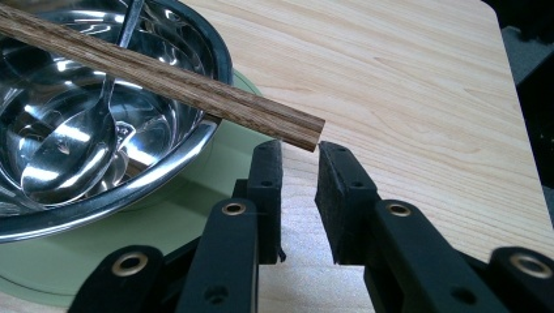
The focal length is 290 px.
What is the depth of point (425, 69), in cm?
23.1
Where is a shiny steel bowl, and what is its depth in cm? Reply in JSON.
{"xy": [51, 88], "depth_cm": 14.3}
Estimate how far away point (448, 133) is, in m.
0.195
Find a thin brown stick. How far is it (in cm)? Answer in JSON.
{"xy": [259, 114], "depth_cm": 9.3}
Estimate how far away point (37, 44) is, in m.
0.101
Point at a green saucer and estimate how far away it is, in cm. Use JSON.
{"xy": [47, 264], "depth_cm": 11.5}
